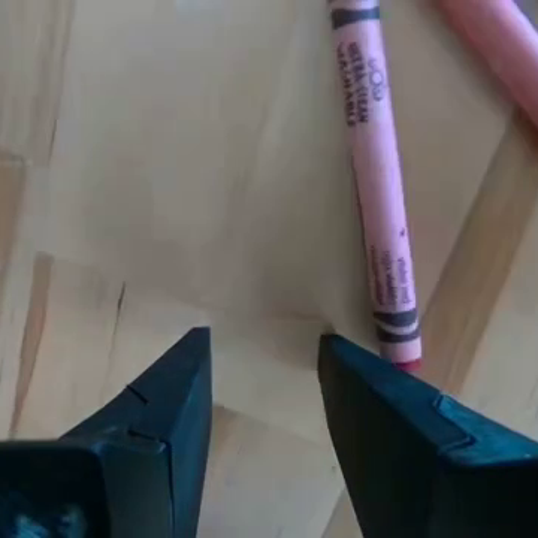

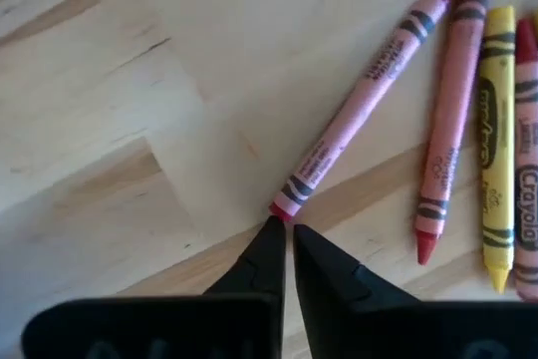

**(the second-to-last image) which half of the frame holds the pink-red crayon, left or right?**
Right.

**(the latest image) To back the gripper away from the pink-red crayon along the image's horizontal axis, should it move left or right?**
Left.

